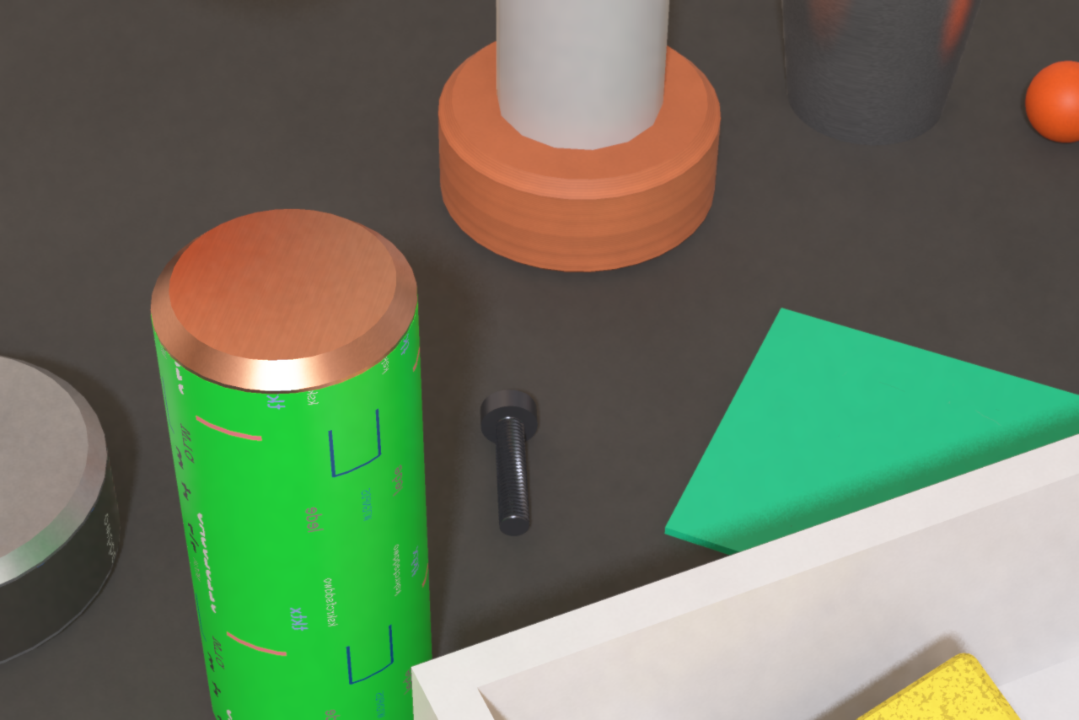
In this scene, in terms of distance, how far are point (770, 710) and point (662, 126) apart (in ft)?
0.671

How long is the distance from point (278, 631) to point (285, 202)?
0.219m

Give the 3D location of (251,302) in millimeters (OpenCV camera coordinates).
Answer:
(-57, -11, 428)

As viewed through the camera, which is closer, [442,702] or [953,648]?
[442,702]

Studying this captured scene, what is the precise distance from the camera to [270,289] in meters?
0.430

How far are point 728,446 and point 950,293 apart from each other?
0.094m

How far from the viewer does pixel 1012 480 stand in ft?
1.558

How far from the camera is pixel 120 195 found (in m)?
0.659

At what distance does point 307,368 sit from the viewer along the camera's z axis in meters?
0.416

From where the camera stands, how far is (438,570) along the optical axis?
0.554 meters

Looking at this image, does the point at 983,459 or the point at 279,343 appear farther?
the point at 983,459

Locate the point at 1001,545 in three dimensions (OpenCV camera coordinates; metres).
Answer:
(0.102, 0.041, 0.483)

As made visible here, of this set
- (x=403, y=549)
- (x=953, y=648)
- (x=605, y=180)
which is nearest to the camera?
(x=403, y=549)

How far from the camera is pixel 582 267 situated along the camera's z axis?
62.9 centimetres

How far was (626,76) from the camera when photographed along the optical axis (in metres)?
0.607

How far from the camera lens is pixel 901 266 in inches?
25.16

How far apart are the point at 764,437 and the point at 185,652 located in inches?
6.46

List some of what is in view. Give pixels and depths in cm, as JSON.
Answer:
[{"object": "can", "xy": [299, 464], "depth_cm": 43.0}]
